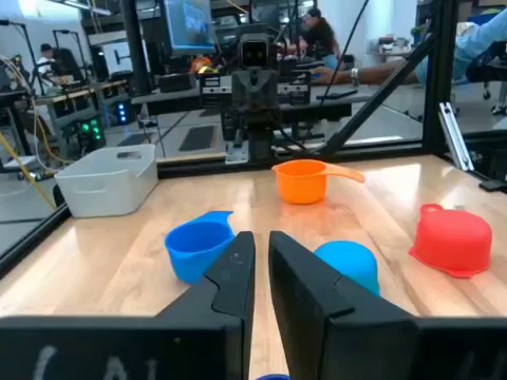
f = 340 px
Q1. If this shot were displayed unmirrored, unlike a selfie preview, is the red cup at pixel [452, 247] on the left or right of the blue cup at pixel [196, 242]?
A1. right

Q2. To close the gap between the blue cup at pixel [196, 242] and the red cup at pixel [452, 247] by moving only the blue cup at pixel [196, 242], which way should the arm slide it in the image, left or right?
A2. right

